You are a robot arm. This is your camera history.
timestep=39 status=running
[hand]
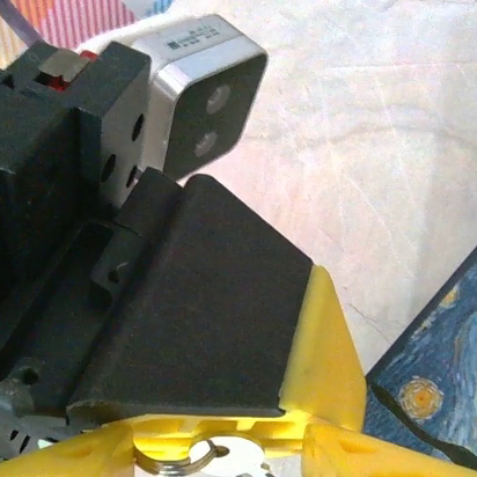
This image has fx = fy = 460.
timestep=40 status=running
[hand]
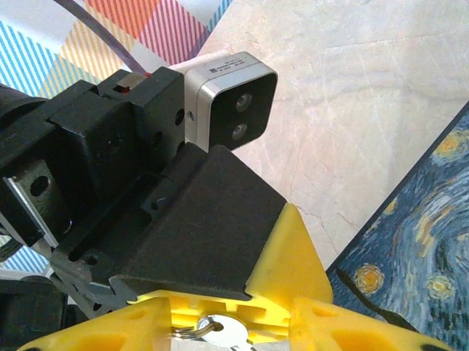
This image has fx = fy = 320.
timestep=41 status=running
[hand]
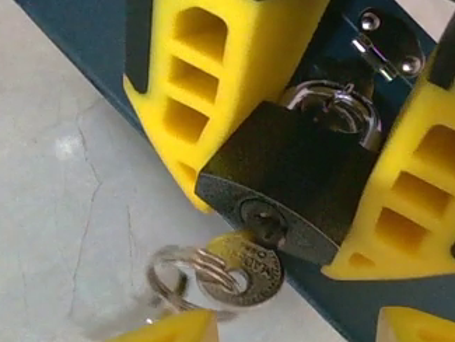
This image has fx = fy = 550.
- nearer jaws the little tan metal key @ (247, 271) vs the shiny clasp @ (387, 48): the little tan metal key
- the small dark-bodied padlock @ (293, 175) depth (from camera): 11.1 cm
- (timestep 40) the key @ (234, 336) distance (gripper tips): 1.7 cm
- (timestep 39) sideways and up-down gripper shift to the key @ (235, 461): right by 0.5 cm and down by 1.0 cm
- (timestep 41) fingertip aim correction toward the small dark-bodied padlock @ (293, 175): left by 0.1 cm and up by 1.5 cm
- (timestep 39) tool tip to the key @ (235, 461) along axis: 0.6 cm
